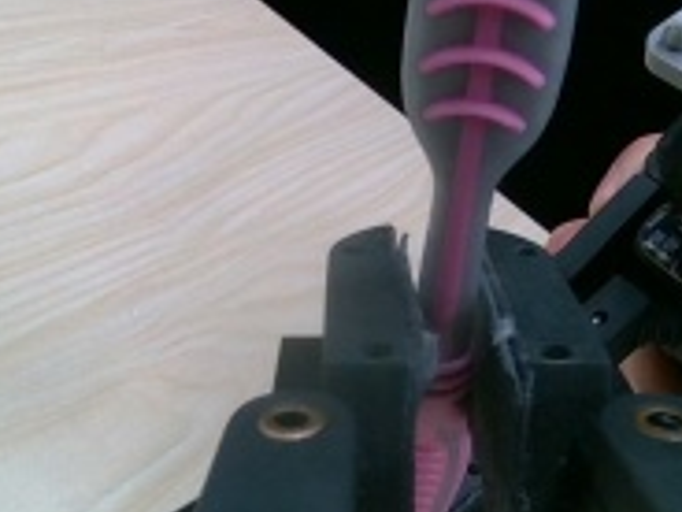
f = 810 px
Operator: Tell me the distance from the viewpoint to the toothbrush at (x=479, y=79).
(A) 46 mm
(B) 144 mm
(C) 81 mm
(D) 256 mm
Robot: (C) 81 mm
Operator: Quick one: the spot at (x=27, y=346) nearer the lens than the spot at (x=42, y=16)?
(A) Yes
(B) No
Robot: (A) Yes
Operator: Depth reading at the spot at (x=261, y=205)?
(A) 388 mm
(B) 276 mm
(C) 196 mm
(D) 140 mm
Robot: (A) 388 mm
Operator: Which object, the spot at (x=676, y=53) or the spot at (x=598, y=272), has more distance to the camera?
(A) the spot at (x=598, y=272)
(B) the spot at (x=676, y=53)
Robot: (A) the spot at (x=598, y=272)
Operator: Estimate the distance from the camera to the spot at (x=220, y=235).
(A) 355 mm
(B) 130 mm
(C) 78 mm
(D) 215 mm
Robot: (A) 355 mm
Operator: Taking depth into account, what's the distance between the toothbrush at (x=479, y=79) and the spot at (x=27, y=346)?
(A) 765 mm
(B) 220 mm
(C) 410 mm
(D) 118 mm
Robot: (B) 220 mm
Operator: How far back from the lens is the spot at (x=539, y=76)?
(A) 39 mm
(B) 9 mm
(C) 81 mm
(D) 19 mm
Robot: (C) 81 mm
